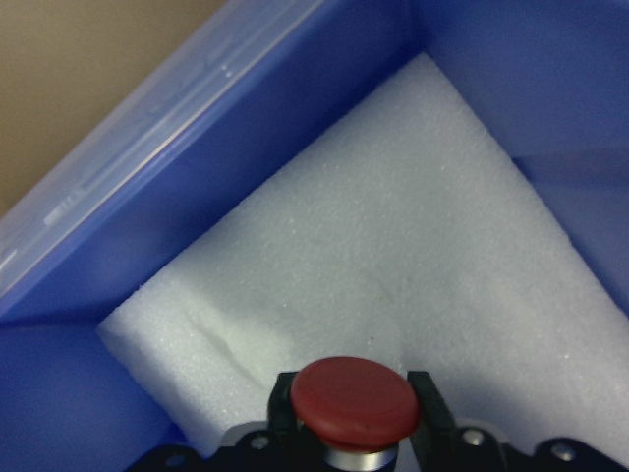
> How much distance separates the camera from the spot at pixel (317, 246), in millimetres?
Estimated at 178mm.
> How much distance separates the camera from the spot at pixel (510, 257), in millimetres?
Estimated at 174mm.
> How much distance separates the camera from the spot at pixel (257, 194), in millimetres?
Estimated at 176mm.
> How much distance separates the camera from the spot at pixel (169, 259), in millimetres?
Estimated at 181mm.
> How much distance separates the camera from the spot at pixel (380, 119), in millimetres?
Estimated at 170mm.
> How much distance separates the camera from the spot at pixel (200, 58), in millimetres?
Estimated at 160mm.
